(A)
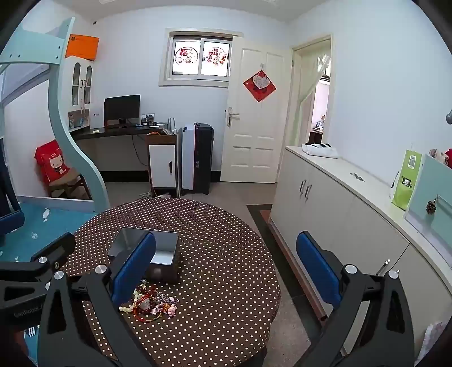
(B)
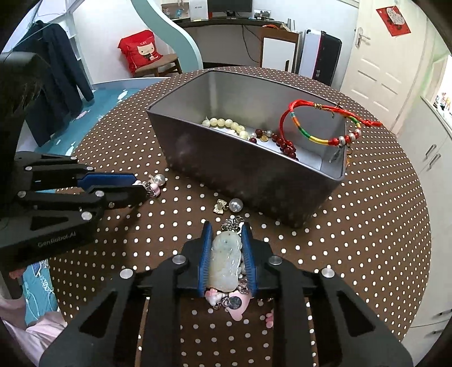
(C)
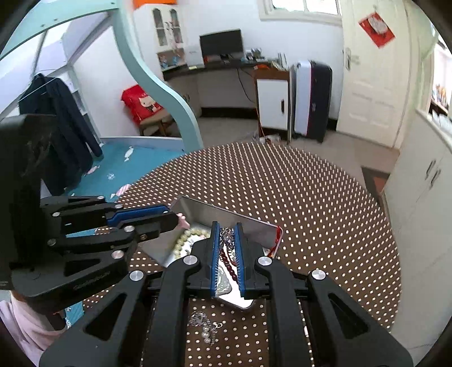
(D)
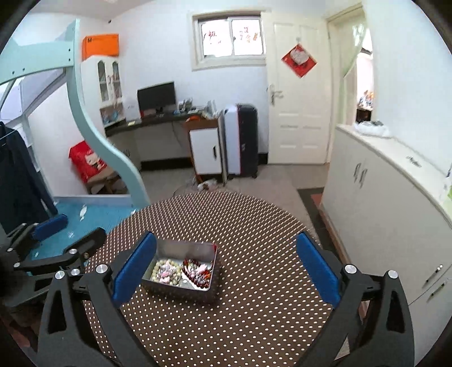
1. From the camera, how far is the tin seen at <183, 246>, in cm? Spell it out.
thirty-one centimetres
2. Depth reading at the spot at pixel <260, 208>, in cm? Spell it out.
forty-seven centimetres
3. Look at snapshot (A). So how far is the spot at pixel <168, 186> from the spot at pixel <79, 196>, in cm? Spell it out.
one hundred nineteen centimetres
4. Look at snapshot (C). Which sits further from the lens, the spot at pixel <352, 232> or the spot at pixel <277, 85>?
the spot at pixel <277, 85>
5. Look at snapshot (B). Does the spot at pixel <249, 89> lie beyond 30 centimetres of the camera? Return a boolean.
false
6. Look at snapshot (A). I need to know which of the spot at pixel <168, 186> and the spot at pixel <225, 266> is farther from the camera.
the spot at pixel <168, 186>
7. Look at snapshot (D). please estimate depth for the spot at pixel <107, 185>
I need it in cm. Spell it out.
one hundred forty-eight centimetres
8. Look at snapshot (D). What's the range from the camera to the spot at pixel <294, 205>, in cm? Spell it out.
one hundred fifty-five centimetres
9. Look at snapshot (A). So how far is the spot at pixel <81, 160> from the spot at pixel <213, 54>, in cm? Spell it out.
two hundred seven centimetres
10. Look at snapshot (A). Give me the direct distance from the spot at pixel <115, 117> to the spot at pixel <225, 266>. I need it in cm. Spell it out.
two hundred twenty-five centimetres
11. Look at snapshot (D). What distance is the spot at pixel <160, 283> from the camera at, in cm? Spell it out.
twenty-three centimetres
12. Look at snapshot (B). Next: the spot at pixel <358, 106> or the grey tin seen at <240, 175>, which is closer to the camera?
the grey tin seen at <240, 175>
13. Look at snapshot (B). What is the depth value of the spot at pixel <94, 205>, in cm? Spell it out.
nine centimetres
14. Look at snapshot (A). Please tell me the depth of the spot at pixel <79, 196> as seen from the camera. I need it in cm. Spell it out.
one hundred fifty-six centimetres
